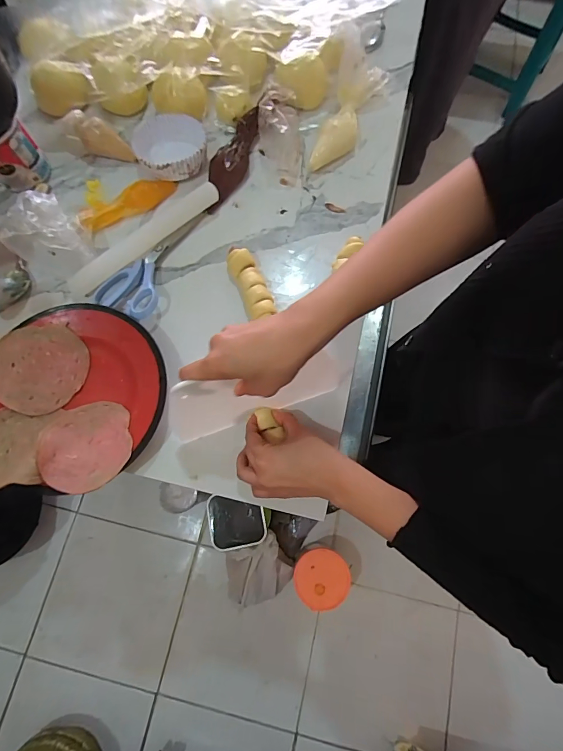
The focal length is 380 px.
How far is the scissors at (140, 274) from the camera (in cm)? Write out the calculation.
Edges: (93, 302), (205, 213)
Real size across the line of sight ≈ 18.4 cm
Size in pixels = sqrt((205 - 93)^2 + (302 - 213)^2) = 143 px
Depth = focal length * real size / size in pixels = 380 * 18.4 / 143 = 48.9 cm
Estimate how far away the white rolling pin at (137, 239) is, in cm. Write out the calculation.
Edges: (70, 295), (215, 187)
Real size across the line of sight ≈ 23.6 cm
Size in pixels = sqrt((215 - 70)^2 + (295 - 187)^2) = 181 px
Depth = focal length * real size / size in pixels = 380 * 23.6 / 181 = 49.5 cm
